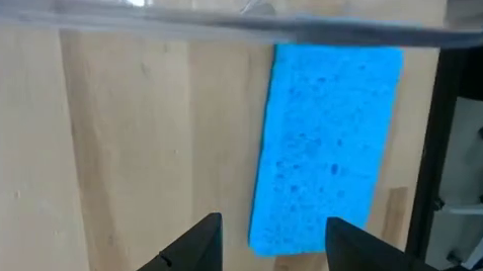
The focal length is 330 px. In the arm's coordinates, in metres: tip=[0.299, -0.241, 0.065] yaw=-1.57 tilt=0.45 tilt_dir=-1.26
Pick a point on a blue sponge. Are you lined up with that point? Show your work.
Blue sponge: at (332, 89)
Where the gripper would land: (224, 192)
Error right in the image ≈ 0.045 m
Error up in the image ≈ 0.047 m
Image right, in the arm's axes = (cos(yaw), sin(yaw)) = (cos(-1.57), sin(-1.57)) = (0.001, -1.000)
Image up, in the arm's axes = (-sin(yaw), cos(yaw)) = (1.000, 0.001)
Move = error right × image right + error up × image up = 0.045 × (0.001, -1.000) + 0.047 × (1.000, 0.001) = (0.047, -0.045) m
Goal = tip + move = (0.299, -0.241) + (0.047, -0.045) = (0.346, -0.286) m
Distance to move = √(0.047² + (-0.045)²) = 0.065 m
Lined up (within 0.02 m)? 0.065 ≥ 0.02, so no
